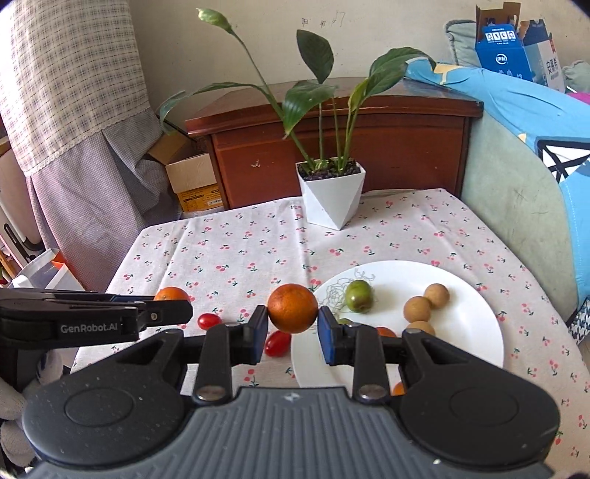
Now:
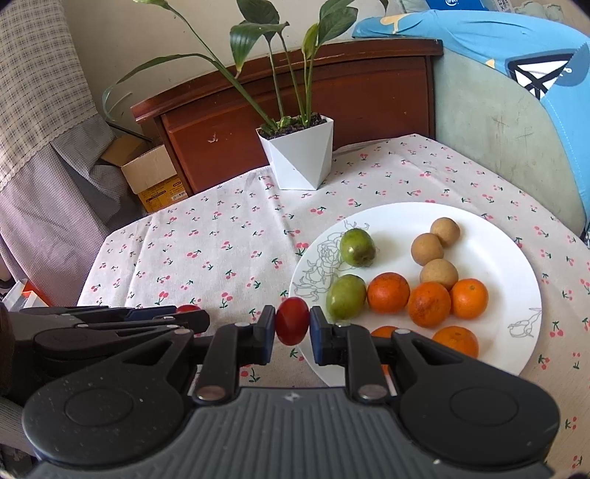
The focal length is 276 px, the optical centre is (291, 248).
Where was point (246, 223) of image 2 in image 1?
[273, 249]
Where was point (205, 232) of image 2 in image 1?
[235, 249]
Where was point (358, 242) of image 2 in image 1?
[360, 293]
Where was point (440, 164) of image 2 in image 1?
[456, 226]
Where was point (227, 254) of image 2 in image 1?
[251, 274]
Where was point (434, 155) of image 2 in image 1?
[453, 214]
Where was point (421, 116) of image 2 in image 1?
[451, 173]
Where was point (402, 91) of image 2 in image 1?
[436, 147]
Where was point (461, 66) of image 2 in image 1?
[496, 132]
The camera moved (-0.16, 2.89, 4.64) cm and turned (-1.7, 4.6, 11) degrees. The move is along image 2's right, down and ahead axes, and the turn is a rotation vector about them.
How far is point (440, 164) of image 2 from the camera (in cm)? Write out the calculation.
Match in image 1: (456, 226)
Lens distortion: too large to triangulate
Depth: about 33.2 cm
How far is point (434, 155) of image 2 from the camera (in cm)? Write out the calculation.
Match in image 1: (453, 214)
Lens distortion: too large to triangulate
Depth: about 35.6 cm
